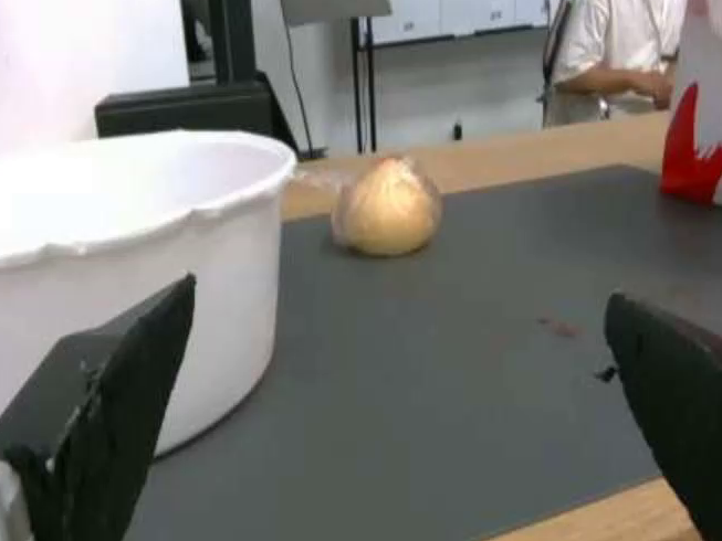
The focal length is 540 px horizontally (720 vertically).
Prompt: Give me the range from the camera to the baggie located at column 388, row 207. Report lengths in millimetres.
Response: around 440 millimetres

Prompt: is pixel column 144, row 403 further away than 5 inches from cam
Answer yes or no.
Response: no

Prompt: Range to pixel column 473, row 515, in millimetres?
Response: around 218 millimetres

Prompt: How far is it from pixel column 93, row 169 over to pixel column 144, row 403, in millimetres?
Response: around 334 millimetres

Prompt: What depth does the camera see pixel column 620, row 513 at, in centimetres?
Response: around 21.5 centimetres

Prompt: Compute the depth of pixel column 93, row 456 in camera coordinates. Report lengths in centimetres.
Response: around 8.3 centimetres

